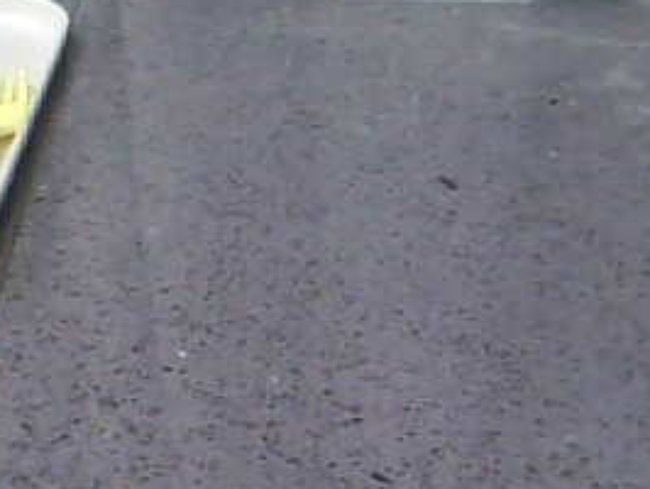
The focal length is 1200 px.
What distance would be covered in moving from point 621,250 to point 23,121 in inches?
9.63

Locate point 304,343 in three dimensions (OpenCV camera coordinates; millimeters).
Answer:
(-7, 33, 403)

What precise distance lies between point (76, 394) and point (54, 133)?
0.565 feet

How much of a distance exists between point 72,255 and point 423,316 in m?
0.13

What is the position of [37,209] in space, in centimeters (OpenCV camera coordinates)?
(-11.1, -1.4, 45.9)

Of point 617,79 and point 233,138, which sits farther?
point 617,79

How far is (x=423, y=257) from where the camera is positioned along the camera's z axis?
45.4 centimetres

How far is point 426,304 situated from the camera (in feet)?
1.40

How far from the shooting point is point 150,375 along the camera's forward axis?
38.2 cm

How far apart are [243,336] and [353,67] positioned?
0.22 m

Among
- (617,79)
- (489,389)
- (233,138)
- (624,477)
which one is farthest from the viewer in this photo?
(617,79)

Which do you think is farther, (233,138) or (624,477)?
(233,138)

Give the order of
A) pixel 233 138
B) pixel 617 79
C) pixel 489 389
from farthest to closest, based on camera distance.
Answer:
pixel 617 79 > pixel 233 138 > pixel 489 389

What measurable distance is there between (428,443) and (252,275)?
0.10m

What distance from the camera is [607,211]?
492 millimetres

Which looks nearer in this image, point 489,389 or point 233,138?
point 489,389

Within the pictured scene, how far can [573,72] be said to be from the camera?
603 millimetres

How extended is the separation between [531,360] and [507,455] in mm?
49

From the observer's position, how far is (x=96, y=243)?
0.44m

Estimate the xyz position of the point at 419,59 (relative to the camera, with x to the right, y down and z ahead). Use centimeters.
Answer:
(4.6, -9.1, 60.4)

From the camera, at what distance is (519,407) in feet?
1.26

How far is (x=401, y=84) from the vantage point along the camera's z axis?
0.58 metres

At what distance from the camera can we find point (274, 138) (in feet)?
1.72
